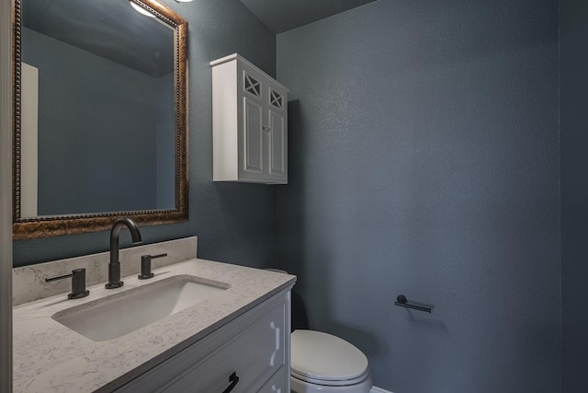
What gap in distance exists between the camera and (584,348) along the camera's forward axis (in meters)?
1.00

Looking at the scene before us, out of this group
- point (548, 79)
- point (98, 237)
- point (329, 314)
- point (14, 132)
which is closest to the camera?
point (14, 132)

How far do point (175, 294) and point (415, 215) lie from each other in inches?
48.6

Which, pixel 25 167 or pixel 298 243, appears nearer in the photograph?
pixel 25 167

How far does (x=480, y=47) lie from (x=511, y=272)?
1109mm

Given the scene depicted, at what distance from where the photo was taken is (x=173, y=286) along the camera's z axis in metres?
0.97

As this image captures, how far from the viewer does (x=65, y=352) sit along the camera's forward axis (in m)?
0.50

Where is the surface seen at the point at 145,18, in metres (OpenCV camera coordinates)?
(-0.61, -0.73, 1.08)

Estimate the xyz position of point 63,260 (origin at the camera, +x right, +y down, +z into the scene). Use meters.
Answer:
(-0.71, 0.20, 0.81)

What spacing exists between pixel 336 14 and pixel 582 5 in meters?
1.14

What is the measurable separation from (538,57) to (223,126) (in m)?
1.50

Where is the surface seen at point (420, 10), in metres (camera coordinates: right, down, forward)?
(0.69, -1.01, 1.42)

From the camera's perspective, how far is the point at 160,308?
0.92 metres

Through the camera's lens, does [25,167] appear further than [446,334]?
No

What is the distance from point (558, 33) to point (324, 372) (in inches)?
71.2

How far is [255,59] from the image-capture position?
1.68 m

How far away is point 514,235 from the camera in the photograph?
124 centimetres

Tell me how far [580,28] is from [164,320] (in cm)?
167

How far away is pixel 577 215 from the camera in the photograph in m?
1.00

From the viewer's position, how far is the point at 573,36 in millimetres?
1017

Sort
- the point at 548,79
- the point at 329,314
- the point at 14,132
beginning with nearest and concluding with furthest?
1. the point at 14,132
2. the point at 548,79
3. the point at 329,314

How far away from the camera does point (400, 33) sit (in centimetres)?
147
